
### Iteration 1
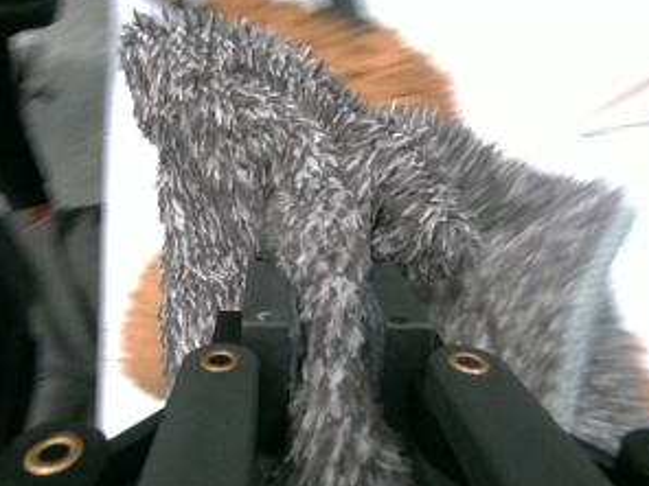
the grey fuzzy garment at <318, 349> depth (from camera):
3 inches
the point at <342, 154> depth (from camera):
5 inches
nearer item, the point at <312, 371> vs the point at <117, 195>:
the point at <312, 371>

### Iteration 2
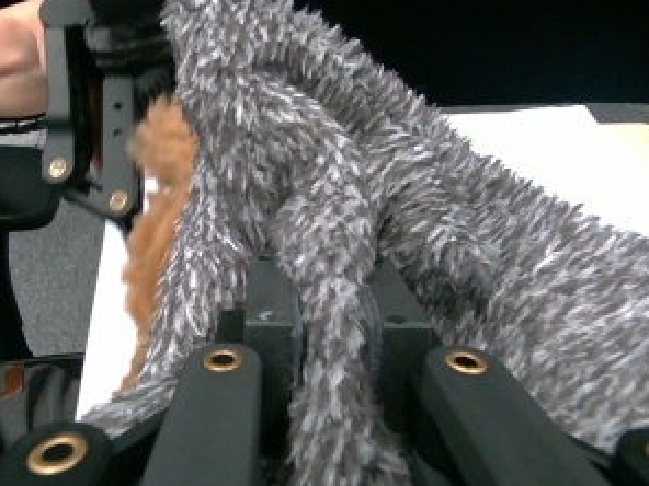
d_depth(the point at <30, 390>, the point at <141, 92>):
10 inches
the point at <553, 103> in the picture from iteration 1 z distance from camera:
13 inches
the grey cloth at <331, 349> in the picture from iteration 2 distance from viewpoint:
3 inches
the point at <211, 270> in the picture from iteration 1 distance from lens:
4 inches
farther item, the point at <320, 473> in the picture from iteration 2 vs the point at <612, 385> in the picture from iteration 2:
the point at <612, 385> in the picture from iteration 2
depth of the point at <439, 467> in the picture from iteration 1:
3 inches
